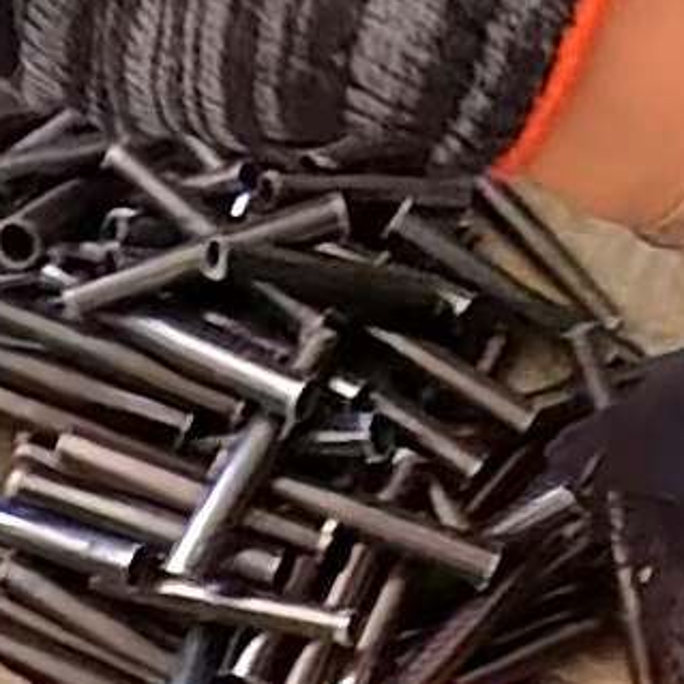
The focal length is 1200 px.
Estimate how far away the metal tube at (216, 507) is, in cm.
59.7
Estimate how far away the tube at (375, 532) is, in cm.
61.6
